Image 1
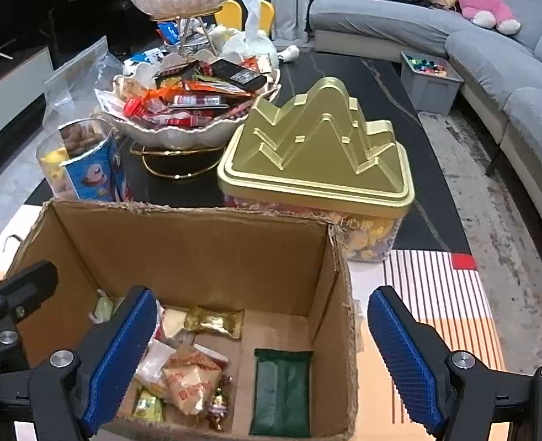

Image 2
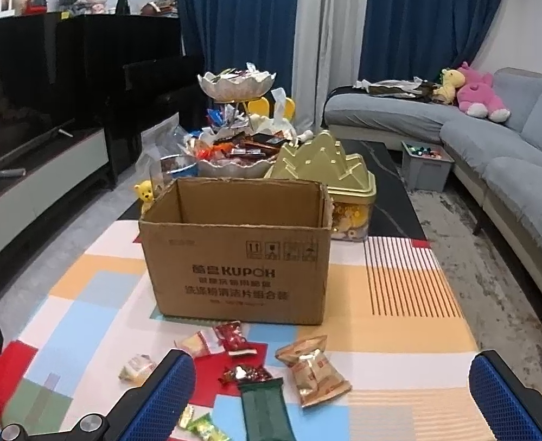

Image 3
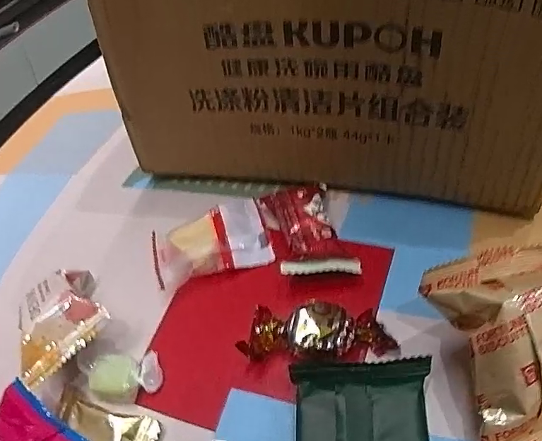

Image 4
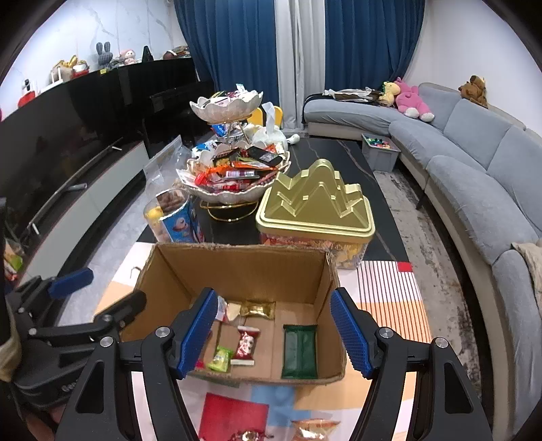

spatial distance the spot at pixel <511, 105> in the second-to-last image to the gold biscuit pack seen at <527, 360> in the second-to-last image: 10.5 centimeters.
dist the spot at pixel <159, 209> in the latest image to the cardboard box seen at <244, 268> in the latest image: 27.0 centimeters.
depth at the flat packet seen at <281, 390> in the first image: 27.2 centimeters.
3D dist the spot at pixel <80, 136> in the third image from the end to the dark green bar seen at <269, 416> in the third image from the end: 187.0 centimeters.
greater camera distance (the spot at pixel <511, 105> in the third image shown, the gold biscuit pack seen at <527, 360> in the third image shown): The spot at pixel <511, 105> in the third image shown.
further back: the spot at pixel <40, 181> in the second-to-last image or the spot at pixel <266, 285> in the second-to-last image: The spot at pixel <40, 181> in the second-to-last image.
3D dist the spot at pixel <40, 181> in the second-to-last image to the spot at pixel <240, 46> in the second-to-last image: 22.4 centimeters.
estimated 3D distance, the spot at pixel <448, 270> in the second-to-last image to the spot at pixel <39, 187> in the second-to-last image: 30.7 centimeters.
